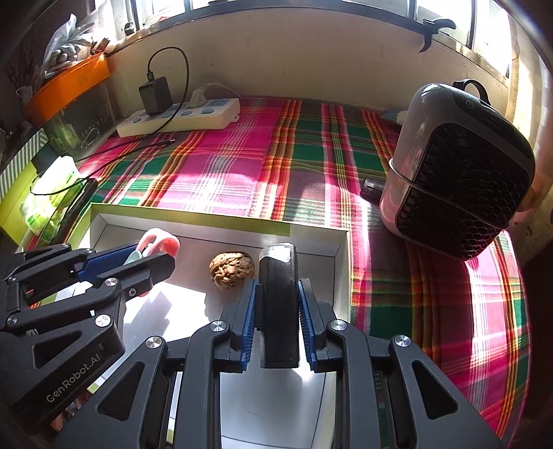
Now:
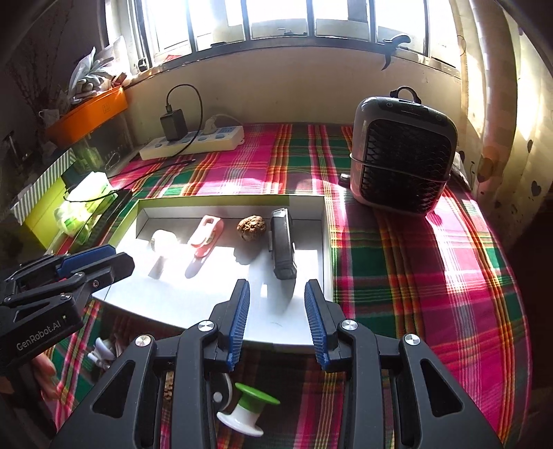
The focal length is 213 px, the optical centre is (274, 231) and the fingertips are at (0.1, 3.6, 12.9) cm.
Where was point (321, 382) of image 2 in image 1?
out of view
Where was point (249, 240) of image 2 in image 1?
[223, 289]
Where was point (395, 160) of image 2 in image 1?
[455, 188]
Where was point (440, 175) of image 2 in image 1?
[504, 221]
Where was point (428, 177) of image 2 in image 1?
[490, 221]
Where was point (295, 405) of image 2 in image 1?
out of view
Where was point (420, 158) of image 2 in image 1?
[487, 192]
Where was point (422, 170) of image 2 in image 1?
[485, 210]
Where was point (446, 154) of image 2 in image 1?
[520, 194]
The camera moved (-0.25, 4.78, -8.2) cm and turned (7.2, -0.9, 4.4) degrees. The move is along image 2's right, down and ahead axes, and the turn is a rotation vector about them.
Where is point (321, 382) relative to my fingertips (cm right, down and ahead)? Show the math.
Same point in image 1: out of view, so can't triangulate
Depth ≈ 12.6 cm
Right of the camera ≈ 3.4 cm
Down from the camera ≈ 11.2 cm
From the fingertips = (right, down, depth) − fingertips = (3.4, 11.2, 12.6) − (0.1, 3.6, 12.9) = (3.3, 7.6, -0.3) cm
Between the fingers? no
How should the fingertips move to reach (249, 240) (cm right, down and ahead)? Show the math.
Same point in image 1: (223, 289)
Lens distortion: small
Without the rotation = (223, 289) rotated by (-7.2, 0.9, -4.4) degrees = (230, 322)
Shift in y = 322 − 240 = 82 px
Pixels from centre = 322 − 231 = 91 px
Depth = (focal length × move down − pixels from centre × move ahead) / shift = (213 × 4.78 − 91 × (-8.2)) / 82 = (1018.14 − (-746.2)) / 82 = 1764.34 / 82 = 21.5 cm
Right of the camera = (x − centre x) × depth / focal length = (249 − 274) × 21.5 / 213 = -2.5 cm
Down from the camera = (y − centre y) × depth / focal length = (240 − 231) × 21.5 / 213 = 0.9 cm
From the fingertips = (right, down, depth) − fingertips = (-2.5, 0.9, 21.5) − (0.1, 3.6, 12.9) = (-2.6, -2.7, 8.6) cm
Between the fingers? no
